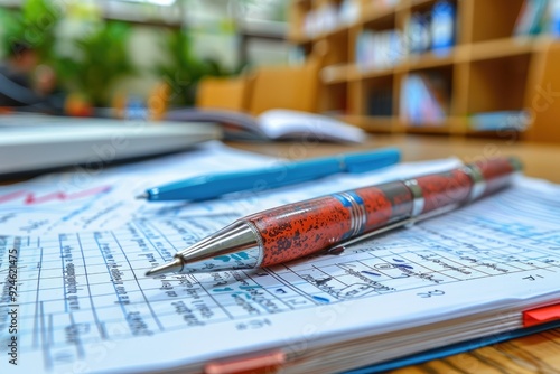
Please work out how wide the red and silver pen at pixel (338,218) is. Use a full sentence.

The red and silver pen at pixel (338,218) has a width of 1.3 centimeters.

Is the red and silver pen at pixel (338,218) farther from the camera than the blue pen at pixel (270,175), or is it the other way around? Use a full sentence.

Of the red and silver pen at pixel (338,218) and the blue pen at pixel (270,175), the one farther from the camera is the blue pen.

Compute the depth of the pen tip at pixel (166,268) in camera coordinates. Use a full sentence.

In this image, the depth of the pen tip at pixel (166,268) is roughly 16.3 centimeters.

